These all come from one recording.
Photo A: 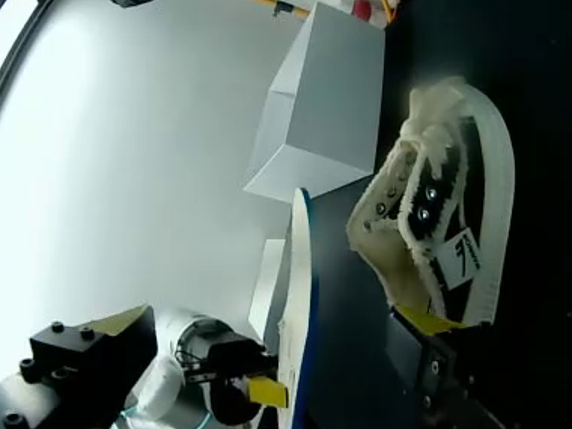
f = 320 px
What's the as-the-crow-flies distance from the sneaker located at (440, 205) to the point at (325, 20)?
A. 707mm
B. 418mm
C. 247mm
B
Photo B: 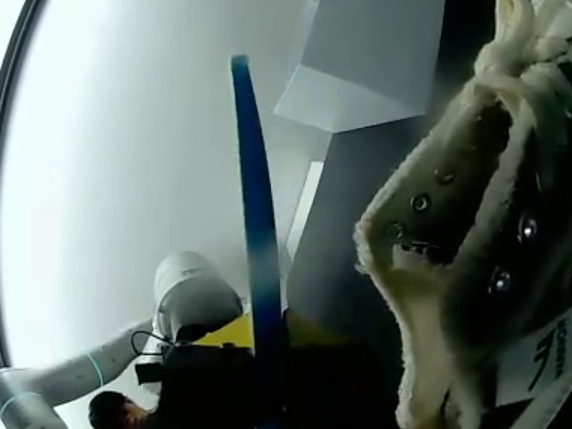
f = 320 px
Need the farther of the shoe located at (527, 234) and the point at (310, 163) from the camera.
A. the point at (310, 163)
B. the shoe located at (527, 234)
A
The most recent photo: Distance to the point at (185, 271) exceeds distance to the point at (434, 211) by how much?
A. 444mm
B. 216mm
B
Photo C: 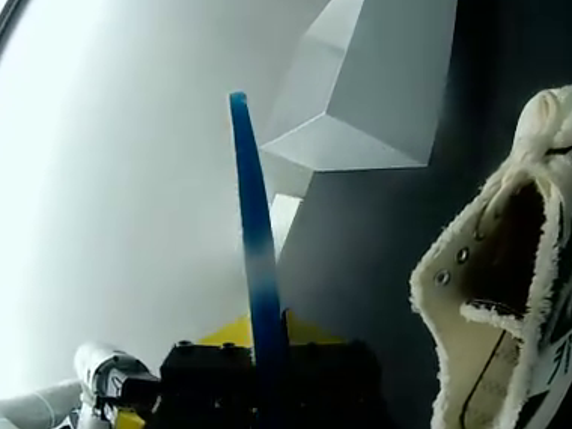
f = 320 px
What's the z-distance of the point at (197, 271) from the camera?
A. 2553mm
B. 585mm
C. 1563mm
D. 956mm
C
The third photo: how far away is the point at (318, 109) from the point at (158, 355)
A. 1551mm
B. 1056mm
A
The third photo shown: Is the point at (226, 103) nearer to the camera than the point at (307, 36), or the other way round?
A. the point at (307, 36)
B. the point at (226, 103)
A
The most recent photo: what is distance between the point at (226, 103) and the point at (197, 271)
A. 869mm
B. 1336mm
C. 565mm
A
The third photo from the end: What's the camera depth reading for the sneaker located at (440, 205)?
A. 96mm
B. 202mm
B
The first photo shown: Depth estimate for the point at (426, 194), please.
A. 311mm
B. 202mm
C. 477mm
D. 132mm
B
